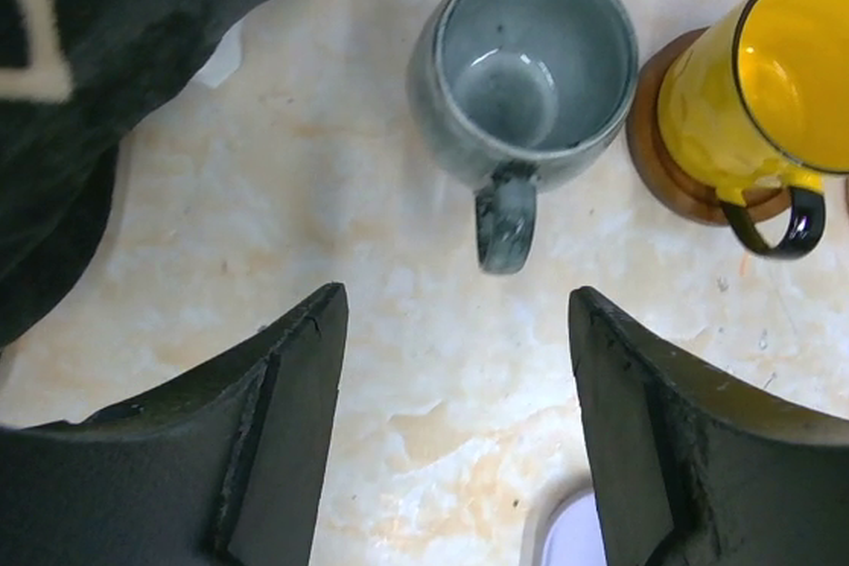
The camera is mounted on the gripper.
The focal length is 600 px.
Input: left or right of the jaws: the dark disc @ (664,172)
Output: right
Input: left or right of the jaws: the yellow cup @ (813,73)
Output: right
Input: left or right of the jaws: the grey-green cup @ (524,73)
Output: right
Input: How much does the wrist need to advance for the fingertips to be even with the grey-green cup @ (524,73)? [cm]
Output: 17.1cm
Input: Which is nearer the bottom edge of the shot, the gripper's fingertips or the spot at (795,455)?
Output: the spot at (795,455)
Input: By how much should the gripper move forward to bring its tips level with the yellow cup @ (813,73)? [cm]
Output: 16.5cm
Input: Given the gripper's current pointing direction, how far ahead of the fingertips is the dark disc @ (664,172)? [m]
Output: 0.143m
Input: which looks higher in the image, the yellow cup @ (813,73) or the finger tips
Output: the yellow cup @ (813,73)
